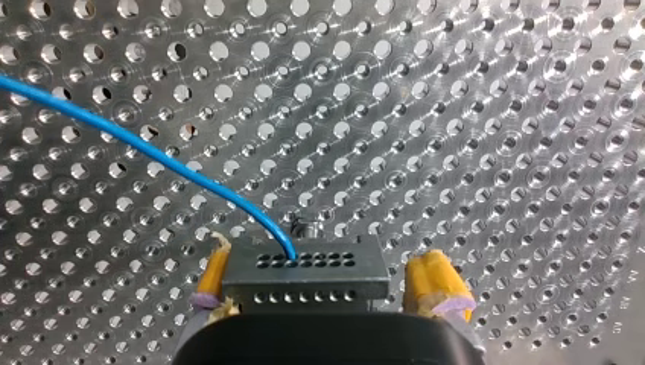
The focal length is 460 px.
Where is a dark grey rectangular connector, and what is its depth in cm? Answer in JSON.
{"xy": [335, 279], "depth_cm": 14.1}
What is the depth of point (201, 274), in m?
0.269
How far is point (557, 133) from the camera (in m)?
0.243
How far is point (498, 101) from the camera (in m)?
0.235
